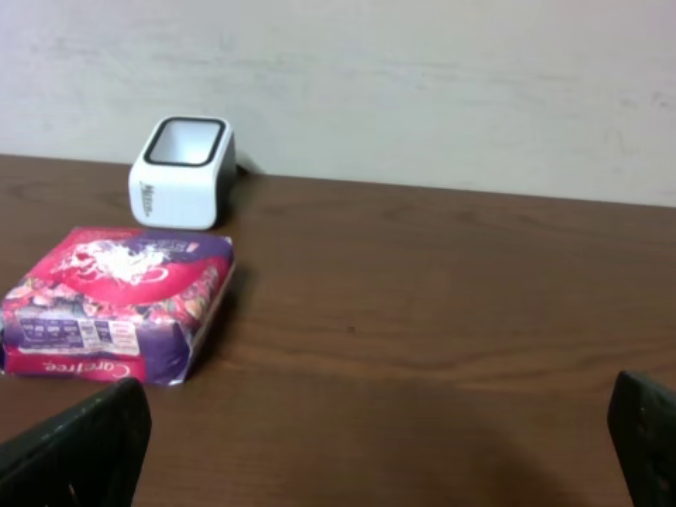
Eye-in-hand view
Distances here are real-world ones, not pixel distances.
[INFO] point-to-point distance the point at (9, 414)–the point at (349, 166): 0.429 m.
[INFO] the point at (503, 411) camera depth: 0.288 m.
[INFO] the point at (414, 71) distance to camera: 0.525 m.
